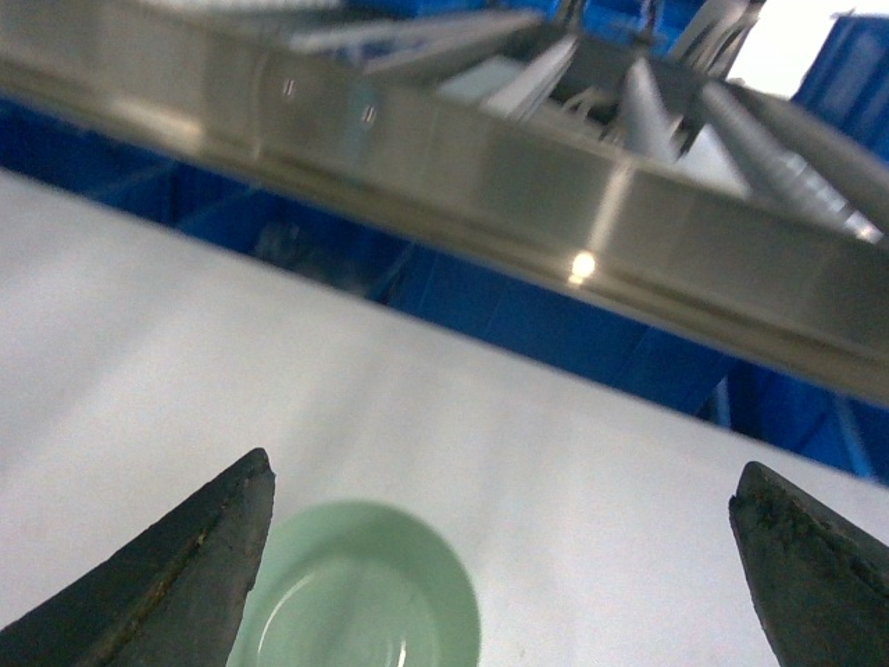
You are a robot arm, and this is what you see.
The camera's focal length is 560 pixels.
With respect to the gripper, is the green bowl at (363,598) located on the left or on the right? Left, judging by the image.
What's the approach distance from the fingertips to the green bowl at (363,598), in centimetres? I'd say 10.8 centimetres.
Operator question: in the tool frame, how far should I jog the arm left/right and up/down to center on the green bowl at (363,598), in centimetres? It's 6.0 centimetres left and 19.1 centimetres down.
